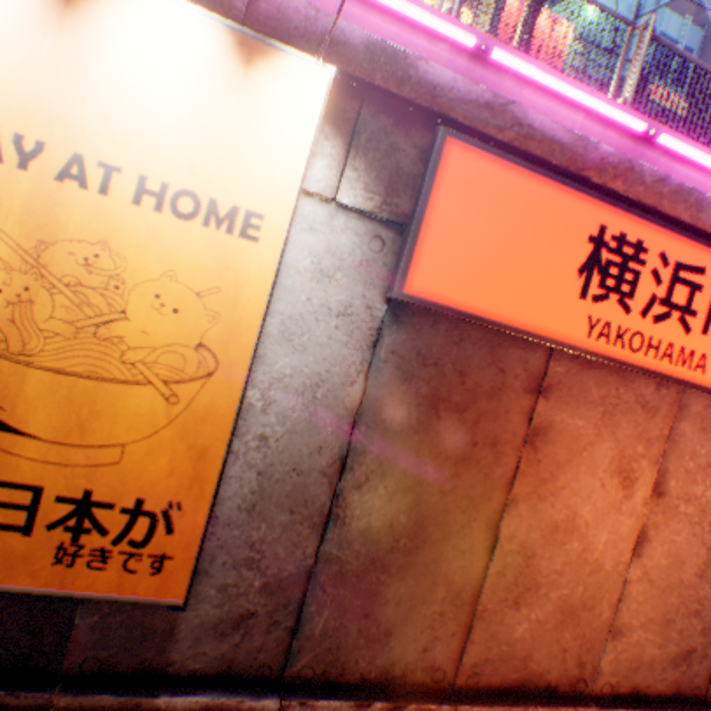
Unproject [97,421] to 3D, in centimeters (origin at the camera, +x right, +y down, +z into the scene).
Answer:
(-188, 47, 407)

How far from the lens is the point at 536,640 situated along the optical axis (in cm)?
671

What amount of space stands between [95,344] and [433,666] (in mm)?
4957

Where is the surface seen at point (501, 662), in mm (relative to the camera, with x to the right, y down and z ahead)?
(1659, 3482, 6578)

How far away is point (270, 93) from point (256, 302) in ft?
5.14

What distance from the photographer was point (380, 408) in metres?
5.57

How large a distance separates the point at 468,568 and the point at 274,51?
5.37 m

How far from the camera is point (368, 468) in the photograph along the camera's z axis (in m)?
5.62

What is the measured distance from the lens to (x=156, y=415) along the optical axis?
4.20 meters

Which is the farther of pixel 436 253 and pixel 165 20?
pixel 436 253

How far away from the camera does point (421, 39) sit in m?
5.44

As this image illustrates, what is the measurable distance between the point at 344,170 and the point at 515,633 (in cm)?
543

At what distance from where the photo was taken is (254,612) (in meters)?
5.47

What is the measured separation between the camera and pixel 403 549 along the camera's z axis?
5.90 metres

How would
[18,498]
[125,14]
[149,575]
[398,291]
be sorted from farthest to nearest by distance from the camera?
[398,291]
[149,575]
[18,498]
[125,14]

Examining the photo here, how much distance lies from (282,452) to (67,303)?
2324 millimetres

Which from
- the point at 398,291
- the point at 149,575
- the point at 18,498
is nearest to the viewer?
the point at 18,498

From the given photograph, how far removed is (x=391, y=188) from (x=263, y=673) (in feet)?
15.9

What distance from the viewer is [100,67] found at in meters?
3.71

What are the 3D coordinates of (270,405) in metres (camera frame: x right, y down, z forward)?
(-0.79, 0.45, 5.19)

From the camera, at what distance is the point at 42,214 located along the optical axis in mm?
3736

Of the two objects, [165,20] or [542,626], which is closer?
[165,20]

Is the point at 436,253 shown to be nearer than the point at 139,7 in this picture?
No
